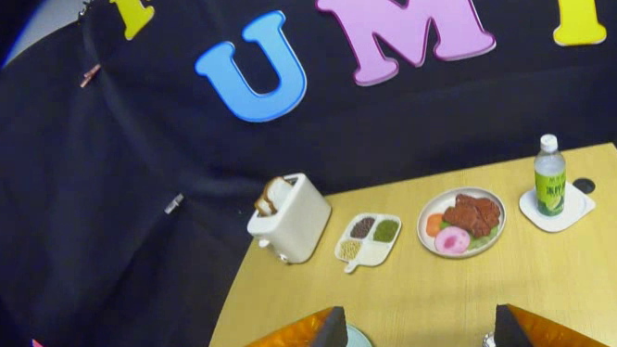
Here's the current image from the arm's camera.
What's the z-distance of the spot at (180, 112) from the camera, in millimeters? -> It's about 1040 millimeters away.
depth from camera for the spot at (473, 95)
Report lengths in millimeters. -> Looks like 675 millimeters.
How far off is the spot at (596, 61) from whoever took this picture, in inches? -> Approximately 18.3 inches.
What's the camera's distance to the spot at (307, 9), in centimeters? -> I'd say 67.2 centimeters.
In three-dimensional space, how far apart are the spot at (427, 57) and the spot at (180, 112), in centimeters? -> Best guess: 85.6 centimeters.
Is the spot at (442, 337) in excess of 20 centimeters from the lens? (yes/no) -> Yes
